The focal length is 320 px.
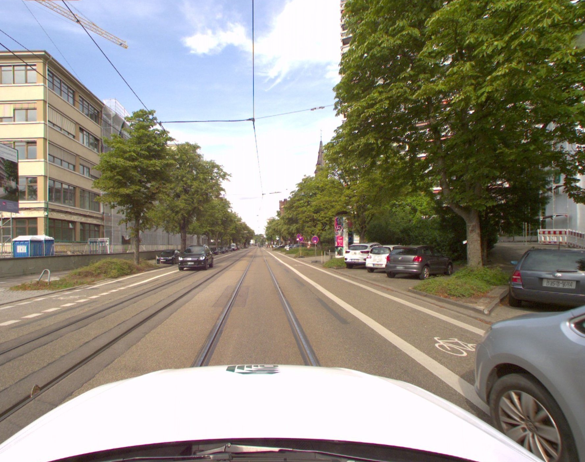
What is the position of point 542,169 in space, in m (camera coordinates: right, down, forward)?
(10.50, -2.57, 15.41)

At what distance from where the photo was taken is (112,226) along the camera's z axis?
40.9 metres

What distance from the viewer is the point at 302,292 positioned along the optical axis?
1029 cm

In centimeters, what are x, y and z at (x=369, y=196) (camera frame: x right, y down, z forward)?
(560, -248, 2515)

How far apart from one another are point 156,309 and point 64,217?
33.8m

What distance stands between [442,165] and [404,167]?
5.38ft

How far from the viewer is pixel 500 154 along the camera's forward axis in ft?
45.6

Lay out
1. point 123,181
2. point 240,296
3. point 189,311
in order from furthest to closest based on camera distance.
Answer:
1. point 123,181
2. point 240,296
3. point 189,311

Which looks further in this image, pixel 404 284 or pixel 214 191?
pixel 214 191

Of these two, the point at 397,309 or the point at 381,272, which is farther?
the point at 381,272

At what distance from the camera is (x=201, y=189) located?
33.0 m

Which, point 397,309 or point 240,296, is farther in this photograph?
point 240,296

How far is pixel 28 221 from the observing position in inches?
1147

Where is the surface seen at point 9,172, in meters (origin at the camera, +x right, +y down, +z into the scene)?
(-15.19, -3.16, 15.30)

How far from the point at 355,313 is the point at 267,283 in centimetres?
584

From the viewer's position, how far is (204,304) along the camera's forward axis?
7.91m

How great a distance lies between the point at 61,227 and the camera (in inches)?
1274

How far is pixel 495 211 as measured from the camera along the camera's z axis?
58.6ft

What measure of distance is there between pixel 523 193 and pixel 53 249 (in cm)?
2696

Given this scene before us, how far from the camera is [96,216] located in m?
39.4

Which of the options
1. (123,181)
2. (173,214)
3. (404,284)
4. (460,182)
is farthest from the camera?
(173,214)

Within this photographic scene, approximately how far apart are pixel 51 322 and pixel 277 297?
5.55 m

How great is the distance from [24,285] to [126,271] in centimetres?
618
